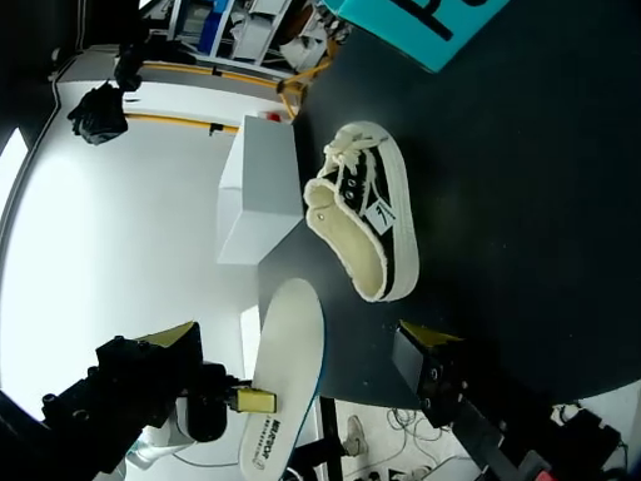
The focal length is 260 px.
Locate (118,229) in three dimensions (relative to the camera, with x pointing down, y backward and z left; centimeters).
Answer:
(-6.4, -138.7, 133.8)

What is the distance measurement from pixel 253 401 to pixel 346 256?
0.201 m

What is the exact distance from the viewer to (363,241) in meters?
0.324

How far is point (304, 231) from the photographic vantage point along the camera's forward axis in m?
0.576

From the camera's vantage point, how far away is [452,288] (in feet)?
0.846

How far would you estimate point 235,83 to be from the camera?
1971 mm

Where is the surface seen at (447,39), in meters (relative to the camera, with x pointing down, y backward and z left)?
(-0.234, -0.218, -0.157)

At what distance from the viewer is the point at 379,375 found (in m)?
0.337

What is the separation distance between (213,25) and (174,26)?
349 millimetres

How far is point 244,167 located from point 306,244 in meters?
0.220

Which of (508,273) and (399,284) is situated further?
(399,284)

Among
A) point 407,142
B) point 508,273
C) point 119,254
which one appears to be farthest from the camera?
point 119,254

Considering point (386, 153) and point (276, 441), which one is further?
point (386, 153)

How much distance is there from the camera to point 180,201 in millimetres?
1651

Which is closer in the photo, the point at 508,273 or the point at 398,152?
the point at 508,273

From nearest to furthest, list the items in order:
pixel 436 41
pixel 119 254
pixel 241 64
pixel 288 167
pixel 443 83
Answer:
1. pixel 436 41
2. pixel 443 83
3. pixel 288 167
4. pixel 119 254
5. pixel 241 64

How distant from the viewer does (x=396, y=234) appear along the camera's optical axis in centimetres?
29.4

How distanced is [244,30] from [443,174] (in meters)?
2.181

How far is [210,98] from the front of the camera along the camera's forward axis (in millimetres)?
1930

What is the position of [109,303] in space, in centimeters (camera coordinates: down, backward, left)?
(41.1, -123.5, 130.8)

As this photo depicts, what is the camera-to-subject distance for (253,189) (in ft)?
1.789

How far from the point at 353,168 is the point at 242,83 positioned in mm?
2264

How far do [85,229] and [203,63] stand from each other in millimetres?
1716
